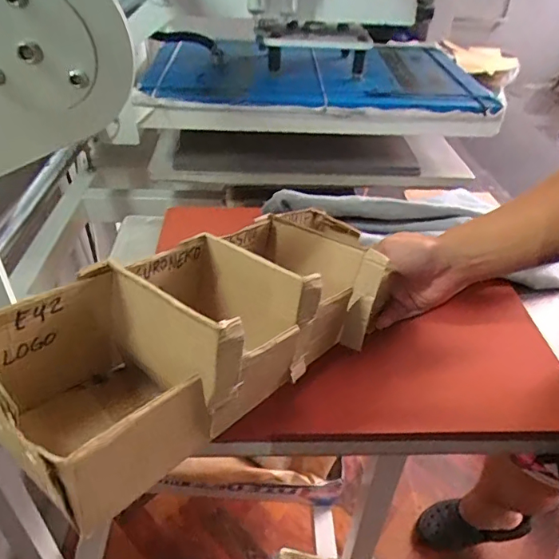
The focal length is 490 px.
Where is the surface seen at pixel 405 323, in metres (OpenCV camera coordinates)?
(0.143, 0.049, 0.558)

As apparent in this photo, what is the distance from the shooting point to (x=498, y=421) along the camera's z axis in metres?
0.46

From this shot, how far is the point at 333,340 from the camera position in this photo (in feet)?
1.48

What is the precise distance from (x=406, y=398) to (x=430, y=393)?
0.03 metres

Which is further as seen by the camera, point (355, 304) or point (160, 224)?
point (160, 224)

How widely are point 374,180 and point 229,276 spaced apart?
59.3 cm

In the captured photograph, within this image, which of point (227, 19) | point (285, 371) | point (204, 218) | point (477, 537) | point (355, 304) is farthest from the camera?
point (477, 537)

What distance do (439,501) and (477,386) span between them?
92.9 cm

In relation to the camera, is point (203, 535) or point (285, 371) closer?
point (285, 371)

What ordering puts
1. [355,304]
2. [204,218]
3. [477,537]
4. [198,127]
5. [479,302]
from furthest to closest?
[477,537] → [198,127] → [204,218] → [479,302] → [355,304]

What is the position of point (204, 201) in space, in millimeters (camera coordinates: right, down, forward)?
(-153, -160, 1005)

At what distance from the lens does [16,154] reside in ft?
1.37

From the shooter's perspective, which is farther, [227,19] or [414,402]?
[227,19]

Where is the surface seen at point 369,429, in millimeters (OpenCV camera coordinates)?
(81, 136, 445)

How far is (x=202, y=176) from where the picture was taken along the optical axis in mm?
872

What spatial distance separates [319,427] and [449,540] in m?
0.97

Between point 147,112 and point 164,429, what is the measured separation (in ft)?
2.00

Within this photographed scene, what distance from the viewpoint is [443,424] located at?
0.46m

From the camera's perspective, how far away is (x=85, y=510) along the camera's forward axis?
0.26 metres

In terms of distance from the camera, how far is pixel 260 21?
2.731 feet

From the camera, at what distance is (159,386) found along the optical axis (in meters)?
0.35

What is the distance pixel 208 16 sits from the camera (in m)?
0.88

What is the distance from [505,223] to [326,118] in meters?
0.39
